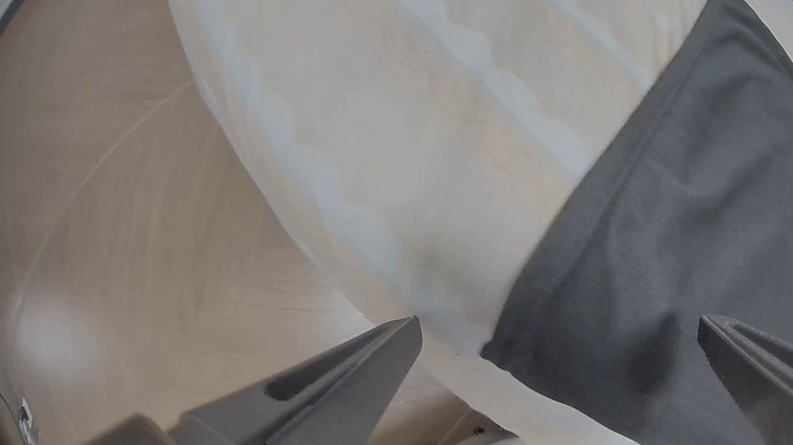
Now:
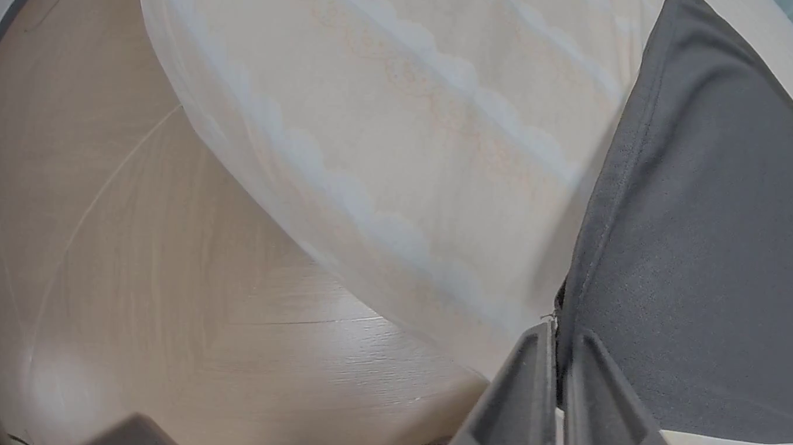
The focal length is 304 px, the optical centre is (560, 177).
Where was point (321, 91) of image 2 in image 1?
[306, 53]
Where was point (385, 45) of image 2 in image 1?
[388, 9]
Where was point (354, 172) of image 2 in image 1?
[327, 151]
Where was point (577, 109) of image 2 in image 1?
[606, 106]
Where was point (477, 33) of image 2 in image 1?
[497, 7]
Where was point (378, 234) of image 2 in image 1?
[346, 229]
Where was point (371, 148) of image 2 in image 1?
[350, 124]
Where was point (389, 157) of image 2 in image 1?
[370, 136]
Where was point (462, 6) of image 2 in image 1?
out of view
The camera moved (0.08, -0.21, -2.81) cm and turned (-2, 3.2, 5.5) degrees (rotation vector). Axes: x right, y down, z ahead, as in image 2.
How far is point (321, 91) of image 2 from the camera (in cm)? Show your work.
Match in image 1: (306, 53)
Lens distortion: too large to triangulate
Depth by eye ≈ 10.9 cm
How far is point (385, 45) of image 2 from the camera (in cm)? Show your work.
Match in image 1: (388, 9)
Lens distortion: too large to triangulate
Depth by eye ≈ 12.7 cm
